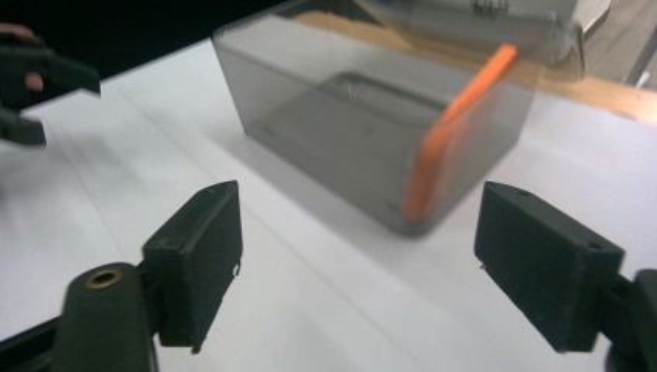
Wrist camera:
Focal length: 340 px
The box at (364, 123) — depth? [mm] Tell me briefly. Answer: The box at (364, 123) is at a depth of 194 mm.
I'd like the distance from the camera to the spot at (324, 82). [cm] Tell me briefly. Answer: Measured from the camera, the spot at (324, 82) is 40.5 cm away.
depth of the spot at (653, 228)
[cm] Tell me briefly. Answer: Relative to the camera, the spot at (653, 228) sits at a depth of 22.0 cm.
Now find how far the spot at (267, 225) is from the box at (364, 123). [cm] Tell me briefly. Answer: Going straight from the box at (364, 123) to the spot at (267, 225) covers 11.6 cm.
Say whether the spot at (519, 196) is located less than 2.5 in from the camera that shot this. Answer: Nope
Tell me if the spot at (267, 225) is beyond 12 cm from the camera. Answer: Yep
